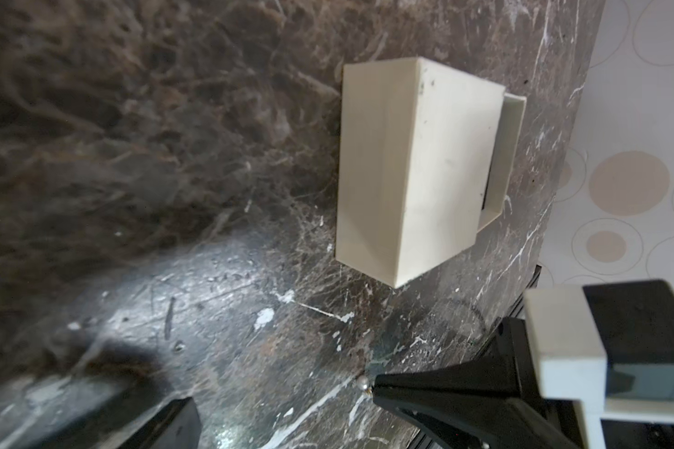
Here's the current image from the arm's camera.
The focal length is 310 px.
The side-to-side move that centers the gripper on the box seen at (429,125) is 31 mm to the right.
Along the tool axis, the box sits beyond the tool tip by 54 mm.
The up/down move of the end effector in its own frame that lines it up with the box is 73 mm up.
